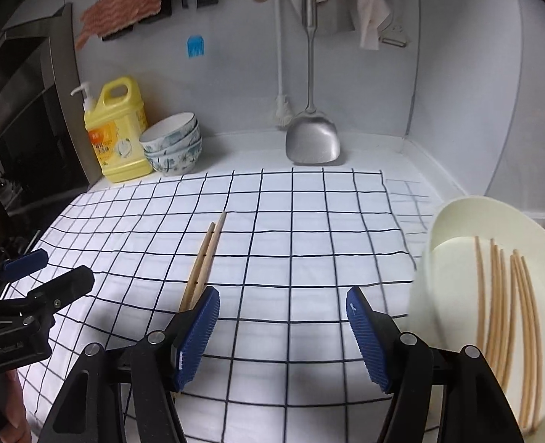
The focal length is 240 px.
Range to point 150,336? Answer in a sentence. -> By my estimate, point 150,336 is 70 millimetres from the camera.
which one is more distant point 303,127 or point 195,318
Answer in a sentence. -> Between point 303,127 and point 195,318, the object deeper in the scene is point 303,127.
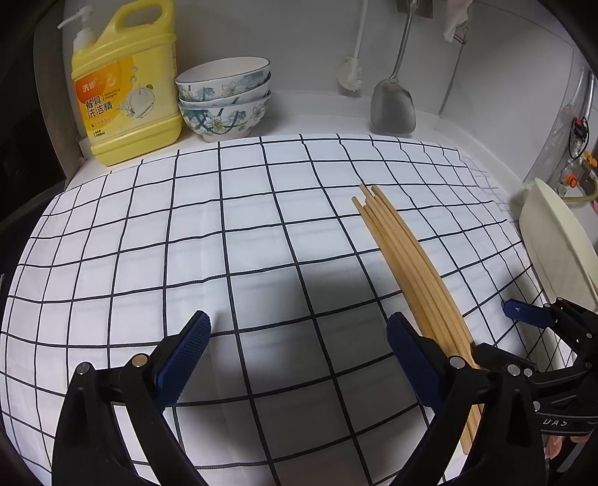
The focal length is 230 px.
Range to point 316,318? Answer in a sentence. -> By my estimate, point 316,318 is 134 millimetres from the camera.
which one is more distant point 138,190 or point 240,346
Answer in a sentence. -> Between point 138,190 and point 240,346, the object deeper in the scene is point 138,190.
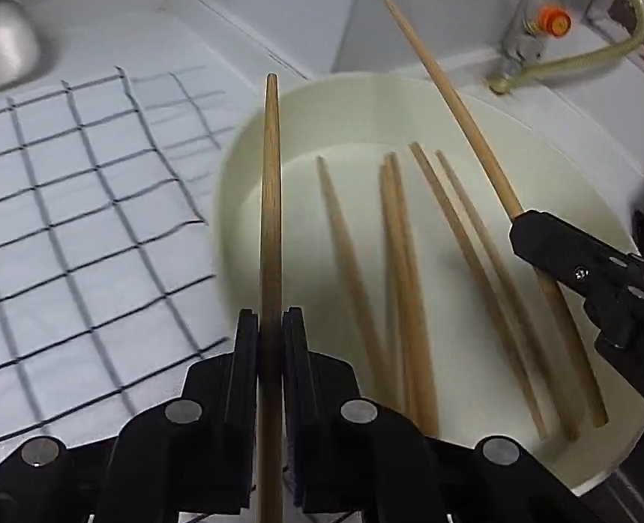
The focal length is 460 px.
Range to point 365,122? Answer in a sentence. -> By my estimate, point 365,122 is 322 millimetres from the camera.
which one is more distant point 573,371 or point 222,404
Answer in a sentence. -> Between point 573,371 and point 222,404, the object deeper in the scene is point 573,371.
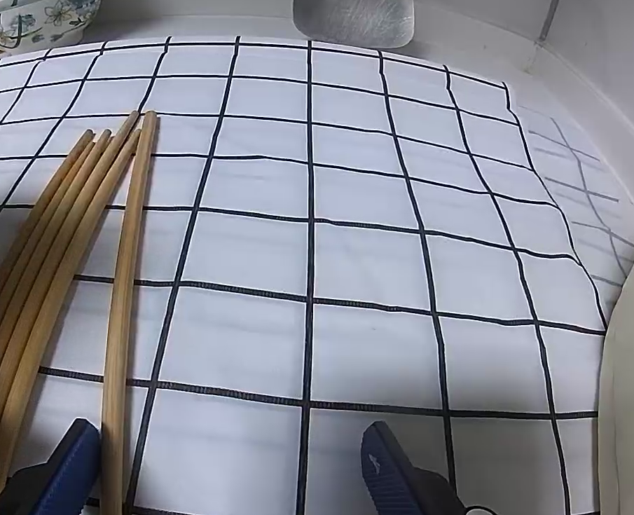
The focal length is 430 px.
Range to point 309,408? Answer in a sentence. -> By my estimate, point 309,408 is 122 millimetres from the camera.
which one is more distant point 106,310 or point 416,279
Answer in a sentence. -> Between point 106,310 and point 416,279, the object deeper in the scene is point 416,279.
